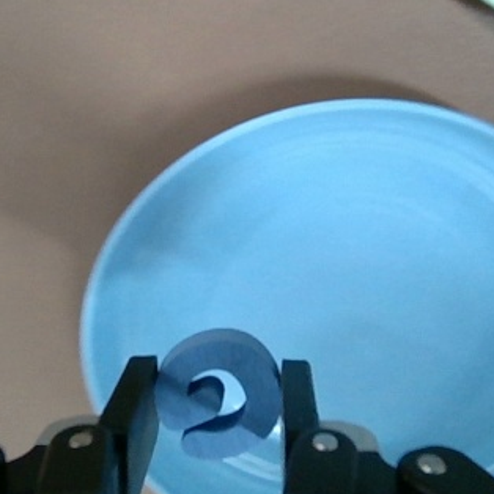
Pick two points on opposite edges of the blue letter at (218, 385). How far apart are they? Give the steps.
True size ≈ 3.3 cm
Edges: (218, 329), (218, 460)
Size in the image = 460 - 329 = 131 px
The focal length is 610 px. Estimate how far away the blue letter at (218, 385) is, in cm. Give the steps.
Depth = focal length × true size / size in the image = 610 × 3.3 / 131 = 15.4 cm
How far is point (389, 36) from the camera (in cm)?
20.7
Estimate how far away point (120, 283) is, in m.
0.220
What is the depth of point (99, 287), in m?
0.213
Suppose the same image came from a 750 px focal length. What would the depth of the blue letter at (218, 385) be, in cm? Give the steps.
Depth = focal length × true size / size in the image = 750 × 3.3 / 131 = 18.9 cm
